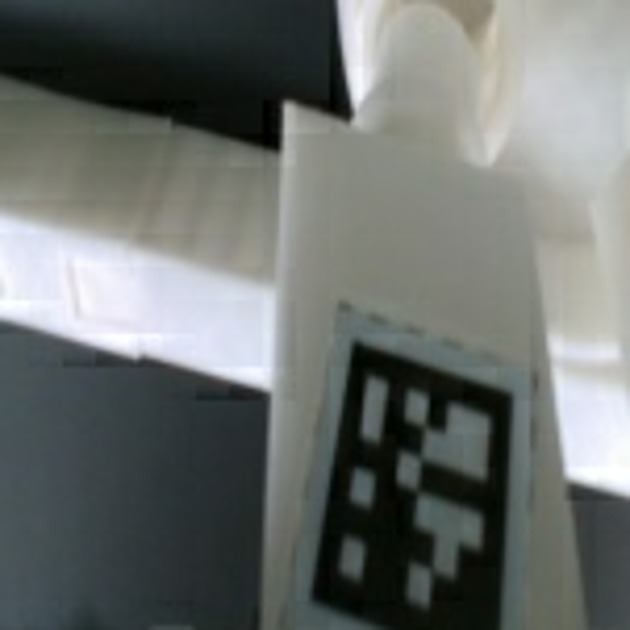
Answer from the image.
In this image, the depth of point 214,35 is roughly 7 in.
Point 185,227 lies at a distance from point 623,77 of about 4 in.
Of point 185,227 and point 47,340, the one farther from the camera is point 47,340.
The estimated depth of point 611,273 from the camera is 5 in.
